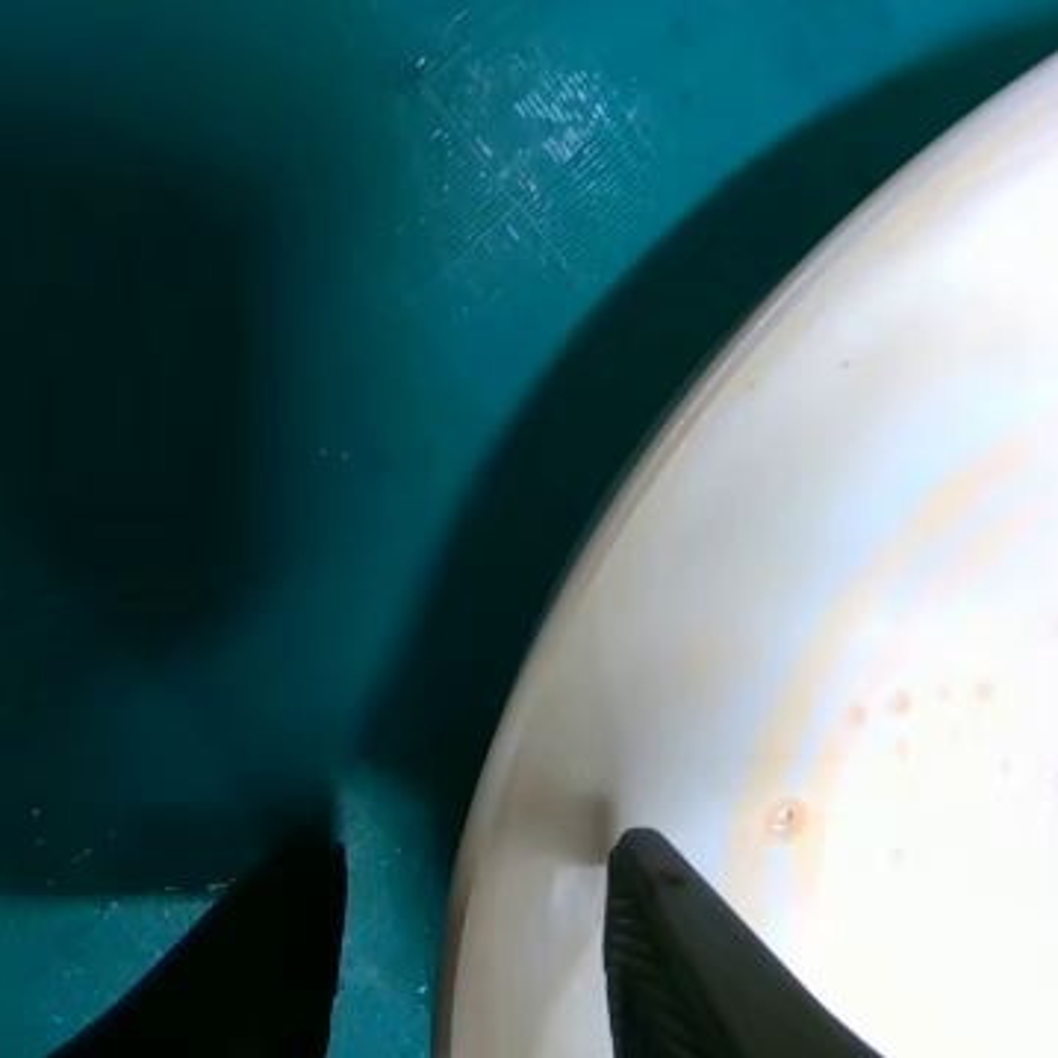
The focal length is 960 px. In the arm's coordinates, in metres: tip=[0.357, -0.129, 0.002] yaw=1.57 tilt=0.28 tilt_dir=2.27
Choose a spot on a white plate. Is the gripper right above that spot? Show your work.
White plate: at (974, 661)
Going straight down, the gripper lands at: (464, 864)
Gap right in the image ≈ 0.059 m
Gap up in the image ≈ 0.016 m
Image right, in the arm's axes = (cos(yaw), sin(yaw)) = (cos(1.57), sin(1.57)) = (0.001, 1.000)
Image up, in the arm's axes = (-sin(yaw), cos(yaw)) = (-1.000, 0.001)
Move = gap right × image right + gap up × image up = 0.059 × (0.001, 1.000) + 0.016 × (-1.000, 0.001) = (-0.016, 0.059) m
Goal = tip + move = (0.357, -0.129) + (-0.016, 0.059) = (0.341, -0.070) m
Distance to move = √((-0.016)² + 0.059²) = 0.061 m
Lined up (within 0.02 m)? 0.061 ≥ 0.02, so no
